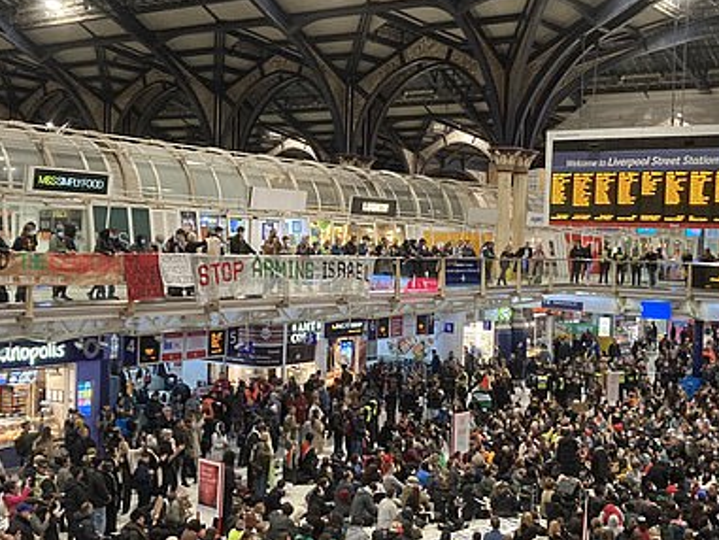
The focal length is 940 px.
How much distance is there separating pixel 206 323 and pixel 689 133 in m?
12.2

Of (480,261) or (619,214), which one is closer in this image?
(619,214)

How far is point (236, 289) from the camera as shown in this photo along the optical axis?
20.4 m

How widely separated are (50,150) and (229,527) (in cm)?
1171

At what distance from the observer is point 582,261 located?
3026 centimetres

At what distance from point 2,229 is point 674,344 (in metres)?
26.3

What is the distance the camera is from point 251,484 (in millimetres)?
18370

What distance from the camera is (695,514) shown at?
1436cm

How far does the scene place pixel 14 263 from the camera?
16.0 metres

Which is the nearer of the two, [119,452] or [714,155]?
[119,452]

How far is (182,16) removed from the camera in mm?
37251

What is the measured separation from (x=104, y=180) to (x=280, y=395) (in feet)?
24.7

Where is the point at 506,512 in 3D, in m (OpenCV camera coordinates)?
(2.62, 4.32, 16.63)

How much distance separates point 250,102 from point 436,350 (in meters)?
16.4

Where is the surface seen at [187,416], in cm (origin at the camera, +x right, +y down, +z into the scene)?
(-393, 335, 2150)

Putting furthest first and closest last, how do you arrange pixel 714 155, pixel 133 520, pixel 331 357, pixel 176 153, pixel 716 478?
pixel 331 357 > pixel 176 153 > pixel 714 155 > pixel 716 478 > pixel 133 520

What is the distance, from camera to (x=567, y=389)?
2847cm

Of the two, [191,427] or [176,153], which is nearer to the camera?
[191,427]

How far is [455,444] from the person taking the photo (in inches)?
775

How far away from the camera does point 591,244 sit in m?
44.5

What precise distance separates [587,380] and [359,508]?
650 inches

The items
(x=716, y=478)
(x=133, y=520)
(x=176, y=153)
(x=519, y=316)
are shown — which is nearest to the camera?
(x=133, y=520)

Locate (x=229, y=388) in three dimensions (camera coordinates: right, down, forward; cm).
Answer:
(-332, 301, 2393)
